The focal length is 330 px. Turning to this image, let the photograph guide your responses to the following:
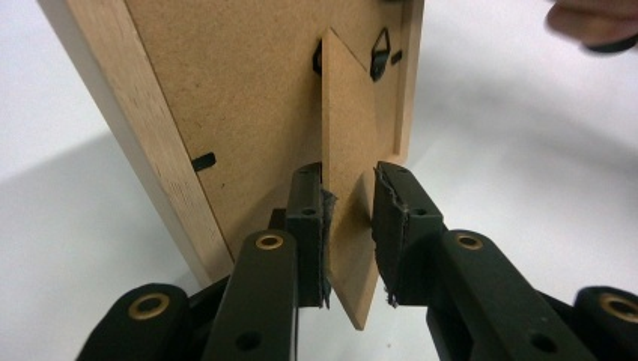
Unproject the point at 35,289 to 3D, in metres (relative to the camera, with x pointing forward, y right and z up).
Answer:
(0.121, -0.106, -0.041)

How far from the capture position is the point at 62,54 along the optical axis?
185 mm

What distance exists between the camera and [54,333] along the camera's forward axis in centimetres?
11.5

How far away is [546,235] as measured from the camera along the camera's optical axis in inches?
7.42

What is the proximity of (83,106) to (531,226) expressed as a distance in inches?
10.12

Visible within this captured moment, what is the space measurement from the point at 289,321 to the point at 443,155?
0.180 m

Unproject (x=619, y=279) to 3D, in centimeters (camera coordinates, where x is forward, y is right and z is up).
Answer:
(18.3, 16.9, -5.5)

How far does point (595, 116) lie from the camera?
0.271m

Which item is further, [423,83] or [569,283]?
[423,83]

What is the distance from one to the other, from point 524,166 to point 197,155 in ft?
0.699

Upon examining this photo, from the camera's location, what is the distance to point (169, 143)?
7.5 centimetres

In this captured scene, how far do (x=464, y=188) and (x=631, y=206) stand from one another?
0.127 m

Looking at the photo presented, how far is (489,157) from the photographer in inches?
8.44

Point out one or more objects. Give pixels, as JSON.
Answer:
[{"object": "fibreboard easel stand", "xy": [346, 164]}]

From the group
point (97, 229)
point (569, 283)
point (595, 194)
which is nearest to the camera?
point (97, 229)

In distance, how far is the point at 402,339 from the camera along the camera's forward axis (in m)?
0.139

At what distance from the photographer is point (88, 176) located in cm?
14.9

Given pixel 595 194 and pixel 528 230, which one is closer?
pixel 528 230
